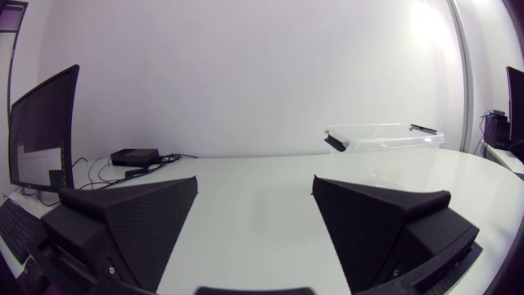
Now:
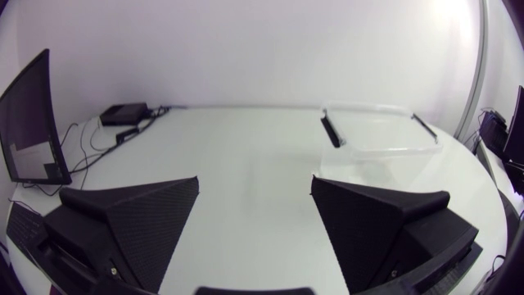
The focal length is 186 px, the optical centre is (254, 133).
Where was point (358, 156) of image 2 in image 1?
[363, 150]
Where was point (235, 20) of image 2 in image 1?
[243, 74]
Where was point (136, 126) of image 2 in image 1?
[146, 168]
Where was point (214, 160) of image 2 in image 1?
[224, 194]
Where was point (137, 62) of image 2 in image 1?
[152, 109]
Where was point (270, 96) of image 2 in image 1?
[278, 144]
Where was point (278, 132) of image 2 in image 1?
[287, 172]
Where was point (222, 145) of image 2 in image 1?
[232, 183]
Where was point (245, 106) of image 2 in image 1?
[254, 155]
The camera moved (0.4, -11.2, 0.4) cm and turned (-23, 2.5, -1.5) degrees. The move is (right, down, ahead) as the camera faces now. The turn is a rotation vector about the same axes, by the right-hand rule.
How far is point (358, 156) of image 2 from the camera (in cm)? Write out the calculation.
In image 1: (363, 150)
Lens distortion: too large to triangulate
Estimated depth ≈ 25.6 cm
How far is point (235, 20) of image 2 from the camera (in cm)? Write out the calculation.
In image 1: (243, 74)
Lens distortion: too large to triangulate
Estimated depth ≈ 58.2 cm
